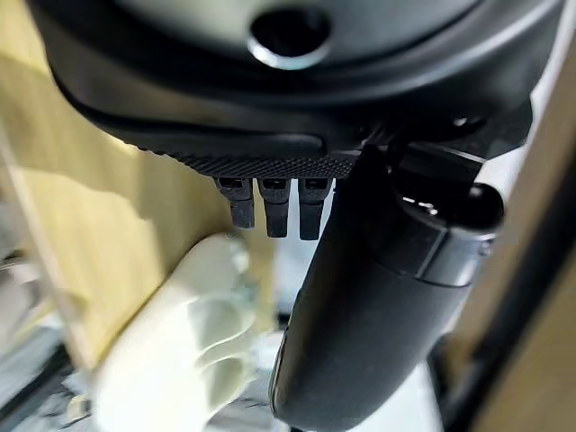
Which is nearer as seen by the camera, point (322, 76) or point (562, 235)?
point (322, 76)

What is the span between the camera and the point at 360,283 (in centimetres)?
6.3

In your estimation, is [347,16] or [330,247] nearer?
[347,16]

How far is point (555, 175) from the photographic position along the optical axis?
0.262 meters

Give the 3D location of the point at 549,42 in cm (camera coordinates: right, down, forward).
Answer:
(4.1, -3.0, 4.4)

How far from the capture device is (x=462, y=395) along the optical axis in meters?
0.370

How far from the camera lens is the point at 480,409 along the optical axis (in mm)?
340

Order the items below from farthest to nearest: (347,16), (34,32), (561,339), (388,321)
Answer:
(561,339) → (34,32) → (388,321) → (347,16)

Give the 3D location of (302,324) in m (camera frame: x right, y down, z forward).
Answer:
(0.000, 0.029, 0.080)

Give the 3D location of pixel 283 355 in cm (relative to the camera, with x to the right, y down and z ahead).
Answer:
(-0.6, 4.4, 9.2)

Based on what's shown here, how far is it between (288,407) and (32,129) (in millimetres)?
207

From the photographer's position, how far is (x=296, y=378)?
8.7 centimetres

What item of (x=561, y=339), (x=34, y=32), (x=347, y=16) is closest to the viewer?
(x=347, y=16)

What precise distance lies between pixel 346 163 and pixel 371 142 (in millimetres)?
13

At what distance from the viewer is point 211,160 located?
74 mm

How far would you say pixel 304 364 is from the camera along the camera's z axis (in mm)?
84

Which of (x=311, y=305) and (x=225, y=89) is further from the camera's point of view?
(x=311, y=305)

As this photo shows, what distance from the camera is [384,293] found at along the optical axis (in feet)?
0.206

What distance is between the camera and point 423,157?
0.060 m

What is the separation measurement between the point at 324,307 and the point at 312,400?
3.8 cm

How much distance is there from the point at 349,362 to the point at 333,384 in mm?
12

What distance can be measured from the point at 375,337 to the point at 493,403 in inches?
14.63

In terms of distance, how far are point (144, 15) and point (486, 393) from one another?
45.2cm
